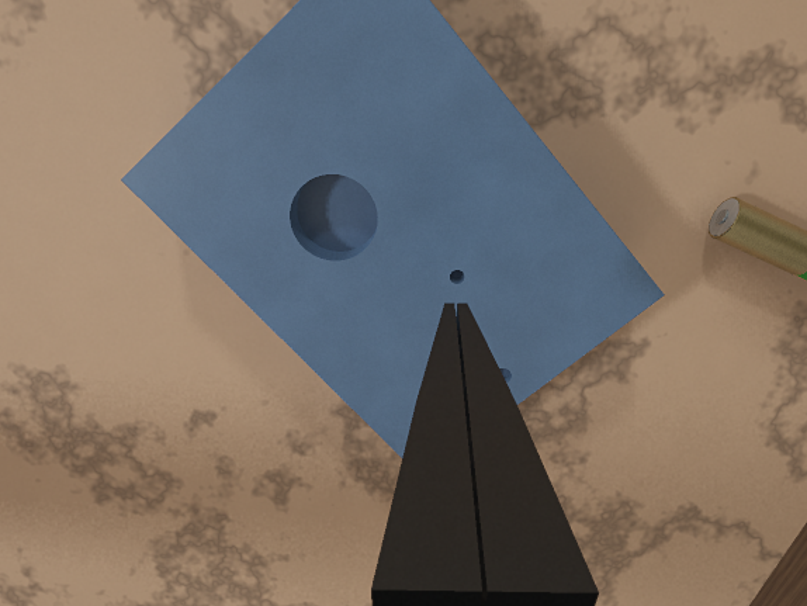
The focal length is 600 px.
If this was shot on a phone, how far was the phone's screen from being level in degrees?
20
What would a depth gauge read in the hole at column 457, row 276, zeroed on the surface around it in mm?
7
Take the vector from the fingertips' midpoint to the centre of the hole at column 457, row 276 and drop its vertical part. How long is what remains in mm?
12
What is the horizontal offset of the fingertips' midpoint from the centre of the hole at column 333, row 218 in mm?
47
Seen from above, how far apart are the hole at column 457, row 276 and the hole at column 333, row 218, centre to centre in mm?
56
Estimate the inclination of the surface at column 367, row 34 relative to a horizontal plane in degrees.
0
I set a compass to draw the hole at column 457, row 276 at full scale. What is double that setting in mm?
6
